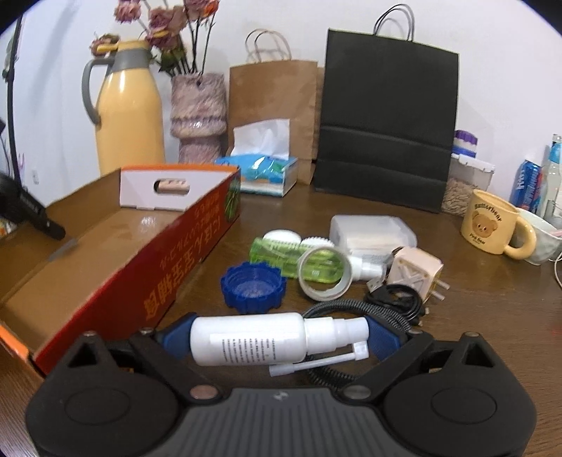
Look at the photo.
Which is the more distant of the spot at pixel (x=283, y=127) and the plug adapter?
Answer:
spot at pixel (x=283, y=127)
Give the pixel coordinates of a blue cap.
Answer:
(x=254, y=288)
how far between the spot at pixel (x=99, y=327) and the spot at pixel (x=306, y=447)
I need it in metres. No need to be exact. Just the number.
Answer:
0.13
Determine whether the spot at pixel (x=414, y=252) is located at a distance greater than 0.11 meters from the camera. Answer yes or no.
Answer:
yes
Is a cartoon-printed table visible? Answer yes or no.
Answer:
no
